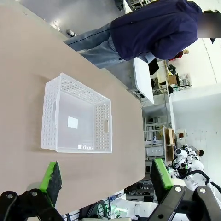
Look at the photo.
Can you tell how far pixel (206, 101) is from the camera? 386 cm
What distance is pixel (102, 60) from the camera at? 123 cm
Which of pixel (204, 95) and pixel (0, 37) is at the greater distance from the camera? Pixel (204, 95)
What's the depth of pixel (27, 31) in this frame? 47 cm
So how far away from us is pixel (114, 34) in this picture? 109 cm
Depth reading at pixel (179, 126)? 426 cm
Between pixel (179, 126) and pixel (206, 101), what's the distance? 98 cm
